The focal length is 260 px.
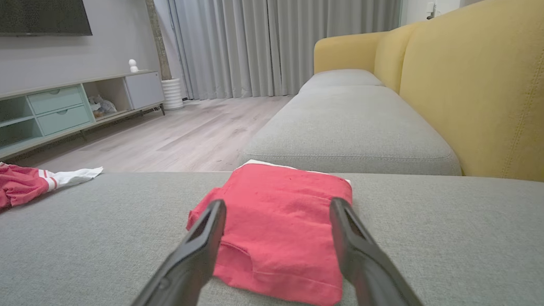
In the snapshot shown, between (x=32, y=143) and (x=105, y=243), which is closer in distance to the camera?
(x=105, y=243)

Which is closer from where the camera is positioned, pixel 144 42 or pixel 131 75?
pixel 131 75

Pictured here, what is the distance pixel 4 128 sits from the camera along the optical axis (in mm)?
1840

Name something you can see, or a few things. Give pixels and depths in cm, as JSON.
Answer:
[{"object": "low TV cabinet", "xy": [43, 113], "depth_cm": 184.8}, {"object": "folded garment", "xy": [278, 234], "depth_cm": 22.1}]

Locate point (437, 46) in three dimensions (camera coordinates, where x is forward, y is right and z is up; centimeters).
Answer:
(90.7, 56.3, 35.9)

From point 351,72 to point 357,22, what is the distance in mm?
1350

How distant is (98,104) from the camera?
2.449 meters

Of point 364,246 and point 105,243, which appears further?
point 105,243

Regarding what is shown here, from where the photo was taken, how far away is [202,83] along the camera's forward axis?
13.218 ft

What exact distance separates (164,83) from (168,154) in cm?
177.3

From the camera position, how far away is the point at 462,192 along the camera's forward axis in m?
0.351

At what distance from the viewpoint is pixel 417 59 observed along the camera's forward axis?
115.3cm

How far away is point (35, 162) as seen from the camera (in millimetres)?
1881

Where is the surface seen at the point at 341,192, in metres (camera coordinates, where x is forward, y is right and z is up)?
(0.289, 0.079, -0.045)

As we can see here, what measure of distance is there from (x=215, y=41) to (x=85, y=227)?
3.867 metres

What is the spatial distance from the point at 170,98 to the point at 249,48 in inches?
49.93

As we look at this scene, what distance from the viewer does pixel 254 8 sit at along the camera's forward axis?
139.32 inches

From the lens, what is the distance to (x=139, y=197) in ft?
1.305
